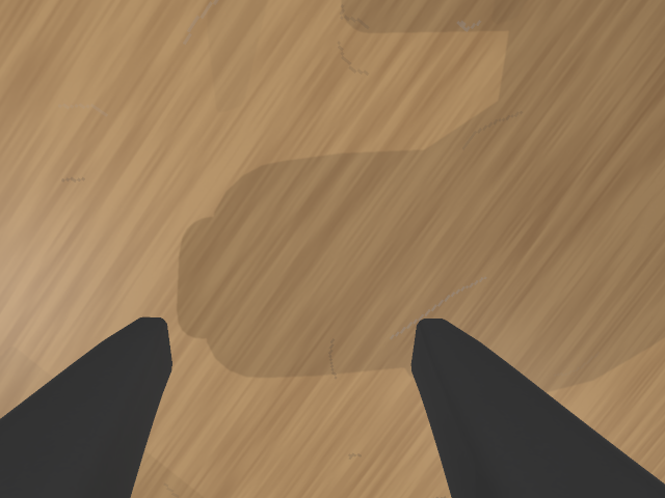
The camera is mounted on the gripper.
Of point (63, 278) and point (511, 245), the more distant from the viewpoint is point (511, 245).
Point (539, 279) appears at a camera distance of 15.1cm.
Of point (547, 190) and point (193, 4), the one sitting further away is point (547, 190).
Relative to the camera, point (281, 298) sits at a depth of 13.4cm.
